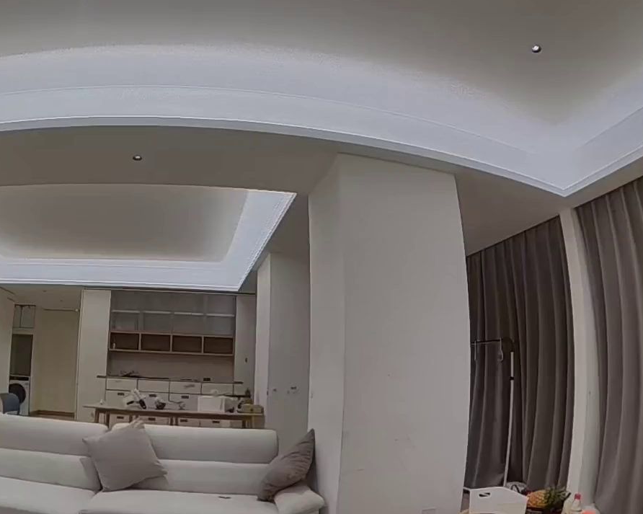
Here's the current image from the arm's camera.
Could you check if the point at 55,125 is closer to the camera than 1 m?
No
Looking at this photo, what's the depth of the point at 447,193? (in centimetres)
The point at 447,193 sits about 255.7 cm away.
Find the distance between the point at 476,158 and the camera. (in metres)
Looks like 2.633 m.
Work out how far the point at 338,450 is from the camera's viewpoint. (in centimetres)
Approximately 195.2 cm.
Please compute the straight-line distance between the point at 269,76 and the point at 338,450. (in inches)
Roughly 79.7 in in a straight line.
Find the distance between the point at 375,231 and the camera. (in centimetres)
It's roughly 231.7 cm from the lens.
